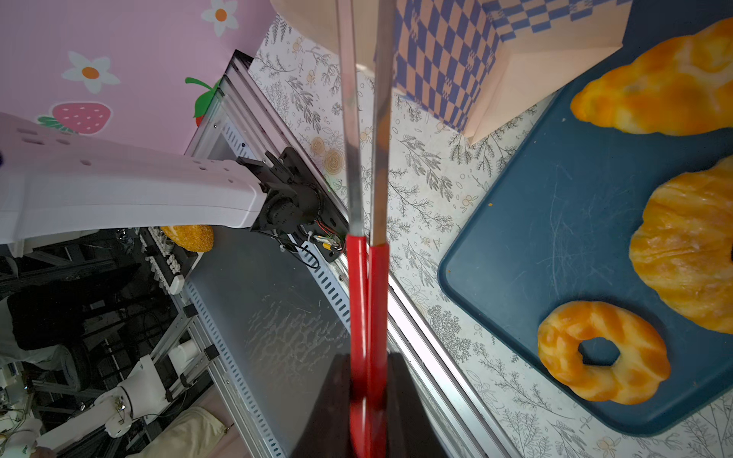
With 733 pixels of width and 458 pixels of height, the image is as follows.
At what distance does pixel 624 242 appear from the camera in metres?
0.272

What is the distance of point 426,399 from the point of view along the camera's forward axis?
40.1 cm

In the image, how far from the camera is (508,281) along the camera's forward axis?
0.328m

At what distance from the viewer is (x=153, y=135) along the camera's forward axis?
0.538 metres

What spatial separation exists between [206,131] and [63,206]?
476 mm

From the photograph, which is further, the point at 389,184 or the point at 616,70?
the point at 389,184

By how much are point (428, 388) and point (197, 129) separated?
68.3 cm

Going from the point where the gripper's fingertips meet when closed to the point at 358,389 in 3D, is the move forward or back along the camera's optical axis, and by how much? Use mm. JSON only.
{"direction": "back", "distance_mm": 18}

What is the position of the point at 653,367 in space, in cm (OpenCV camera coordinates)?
(29.0, 13.0, 25.3)

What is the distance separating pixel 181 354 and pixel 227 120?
2.074 ft

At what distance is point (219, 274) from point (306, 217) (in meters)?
0.335

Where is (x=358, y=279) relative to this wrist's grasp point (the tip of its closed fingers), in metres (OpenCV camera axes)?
(-0.002, -0.036, -0.019)

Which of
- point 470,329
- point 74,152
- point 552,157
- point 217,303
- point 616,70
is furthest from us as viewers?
point 217,303

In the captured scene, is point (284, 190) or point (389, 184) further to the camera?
point (389, 184)

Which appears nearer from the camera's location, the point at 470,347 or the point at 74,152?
the point at 74,152

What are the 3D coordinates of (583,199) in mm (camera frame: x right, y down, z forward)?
(246, -28, 284)

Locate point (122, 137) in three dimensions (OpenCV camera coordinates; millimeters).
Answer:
(-469, -164, 503)

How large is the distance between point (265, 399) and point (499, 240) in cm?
58.6

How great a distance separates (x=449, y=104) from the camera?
234 mm

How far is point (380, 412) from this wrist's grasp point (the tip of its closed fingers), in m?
0.020

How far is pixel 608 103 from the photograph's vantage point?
0.808 feet

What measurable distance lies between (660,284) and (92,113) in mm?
806

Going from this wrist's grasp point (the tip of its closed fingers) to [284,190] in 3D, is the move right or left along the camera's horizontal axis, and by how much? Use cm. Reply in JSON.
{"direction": "left", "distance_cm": 10.1}

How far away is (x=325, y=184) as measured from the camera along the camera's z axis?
1.473 ft

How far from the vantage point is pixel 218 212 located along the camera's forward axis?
27.1 centimetres

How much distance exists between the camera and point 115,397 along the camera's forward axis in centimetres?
70.6

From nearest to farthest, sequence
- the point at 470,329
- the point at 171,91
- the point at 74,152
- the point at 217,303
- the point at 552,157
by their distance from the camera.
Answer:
the point at 74,152 → the point at 552,157 → the point at 470,329 → the point at 171,91 → the point at 217,303
